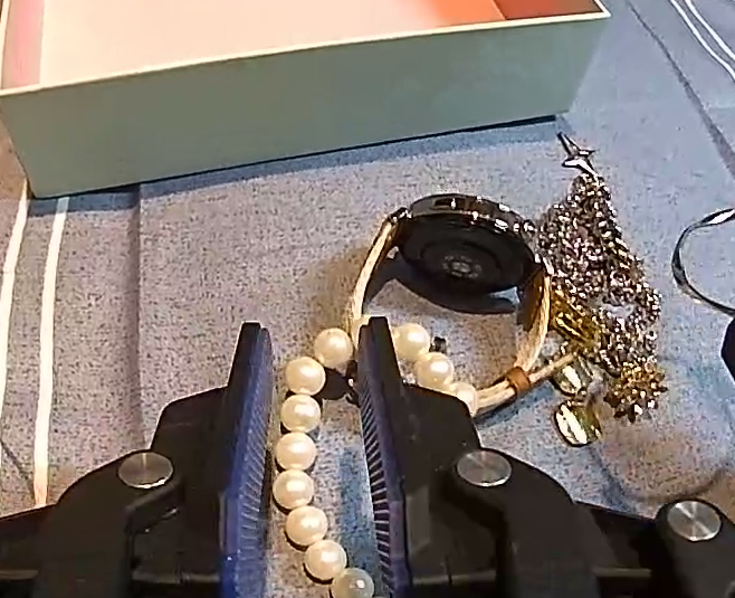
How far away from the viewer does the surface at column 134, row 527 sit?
The surface at column 134, row 527 sits about 7.7 cm away.
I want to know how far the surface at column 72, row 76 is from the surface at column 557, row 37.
About 17.8 cm.
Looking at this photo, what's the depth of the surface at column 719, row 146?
That's 26.8 cm.
